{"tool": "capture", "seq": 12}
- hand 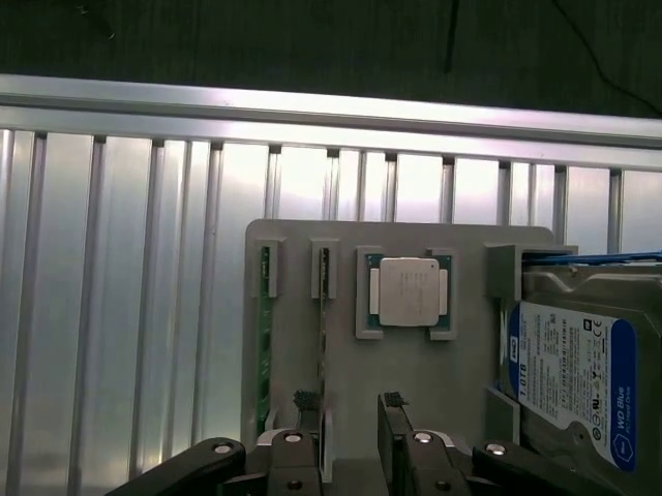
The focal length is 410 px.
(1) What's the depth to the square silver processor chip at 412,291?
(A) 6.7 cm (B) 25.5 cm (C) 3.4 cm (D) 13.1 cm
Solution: B
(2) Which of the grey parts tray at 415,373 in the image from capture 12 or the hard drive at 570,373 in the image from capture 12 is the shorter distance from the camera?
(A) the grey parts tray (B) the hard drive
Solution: B
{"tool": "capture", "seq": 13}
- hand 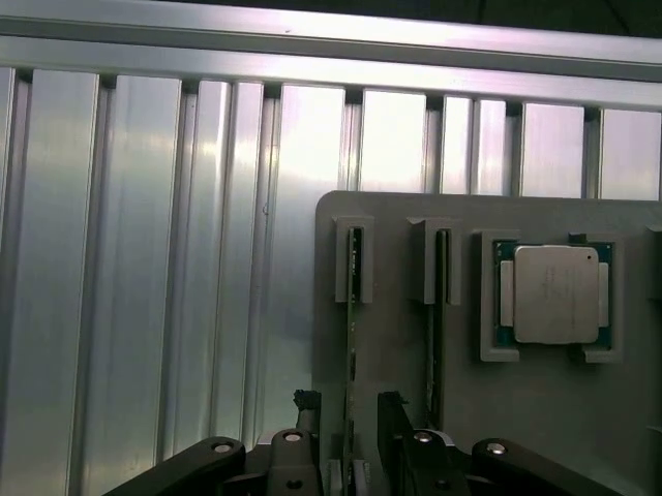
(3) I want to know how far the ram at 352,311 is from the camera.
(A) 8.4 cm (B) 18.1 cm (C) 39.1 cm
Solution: B
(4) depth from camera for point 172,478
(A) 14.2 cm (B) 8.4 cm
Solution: B
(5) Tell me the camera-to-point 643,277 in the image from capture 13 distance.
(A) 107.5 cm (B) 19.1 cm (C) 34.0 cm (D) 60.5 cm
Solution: B
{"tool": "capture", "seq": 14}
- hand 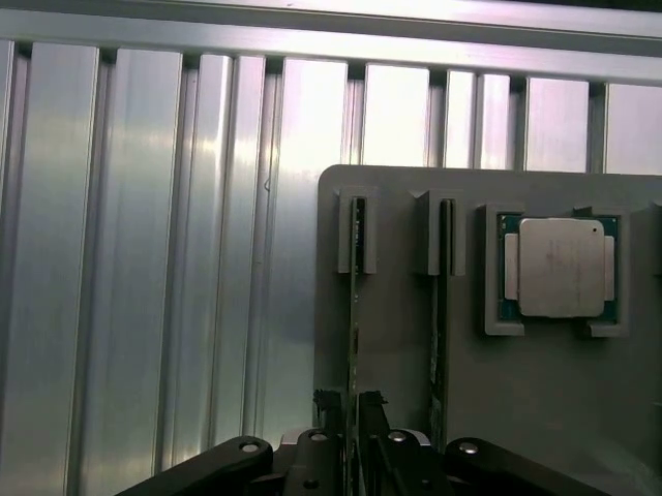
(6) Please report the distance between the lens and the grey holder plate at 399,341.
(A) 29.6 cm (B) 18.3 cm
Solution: B
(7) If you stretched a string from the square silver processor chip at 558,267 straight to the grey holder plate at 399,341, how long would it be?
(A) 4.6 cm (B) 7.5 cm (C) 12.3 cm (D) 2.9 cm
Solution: B
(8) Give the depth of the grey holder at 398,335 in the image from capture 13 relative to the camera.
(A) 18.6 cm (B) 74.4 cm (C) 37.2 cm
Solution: A
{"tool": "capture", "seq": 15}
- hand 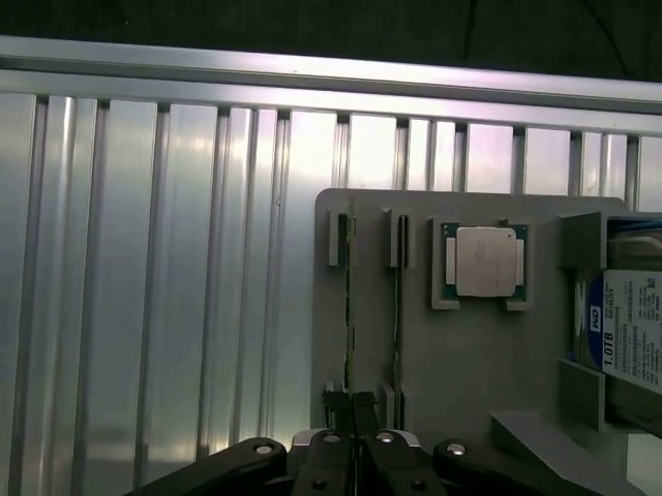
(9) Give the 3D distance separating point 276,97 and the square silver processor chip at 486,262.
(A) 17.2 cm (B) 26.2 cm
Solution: A
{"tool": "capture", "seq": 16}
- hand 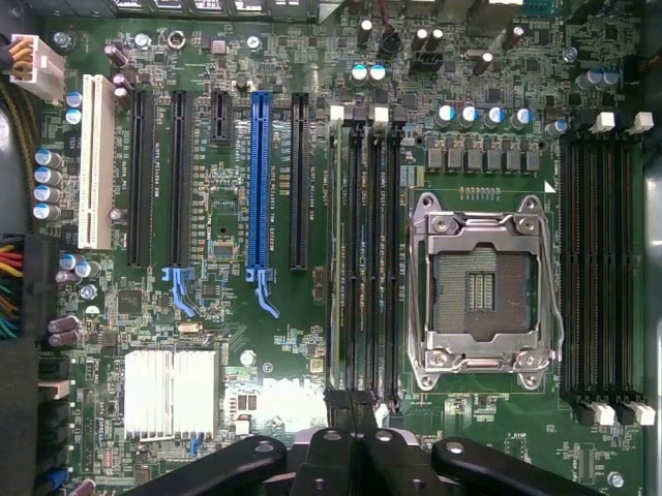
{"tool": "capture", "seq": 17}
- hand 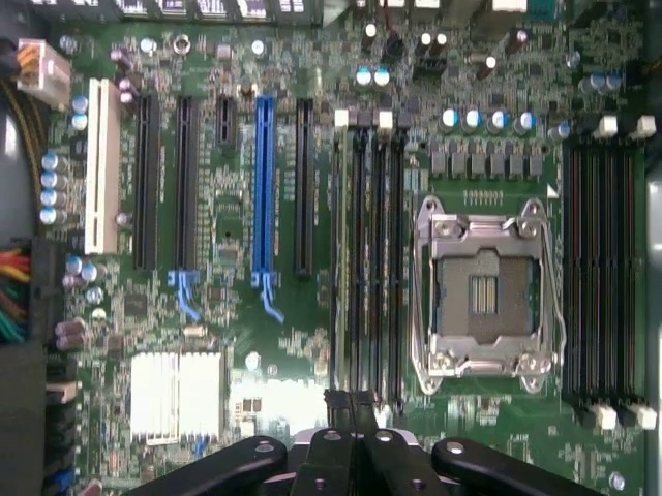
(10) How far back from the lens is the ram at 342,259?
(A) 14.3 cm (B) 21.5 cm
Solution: B
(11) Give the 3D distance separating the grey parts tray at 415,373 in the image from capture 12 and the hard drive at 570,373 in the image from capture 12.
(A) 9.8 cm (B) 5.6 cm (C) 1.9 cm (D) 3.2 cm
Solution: A
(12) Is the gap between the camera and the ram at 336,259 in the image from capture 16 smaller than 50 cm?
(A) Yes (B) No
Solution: A
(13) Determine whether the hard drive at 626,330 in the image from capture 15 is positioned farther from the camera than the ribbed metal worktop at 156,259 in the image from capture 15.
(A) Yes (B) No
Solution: B
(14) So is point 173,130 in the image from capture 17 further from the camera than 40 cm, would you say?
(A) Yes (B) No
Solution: B
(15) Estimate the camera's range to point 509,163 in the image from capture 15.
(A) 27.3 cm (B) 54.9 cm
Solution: A
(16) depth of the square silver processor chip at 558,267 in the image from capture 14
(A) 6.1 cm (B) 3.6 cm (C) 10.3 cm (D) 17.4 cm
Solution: D
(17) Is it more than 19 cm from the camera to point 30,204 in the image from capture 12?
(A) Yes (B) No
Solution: A
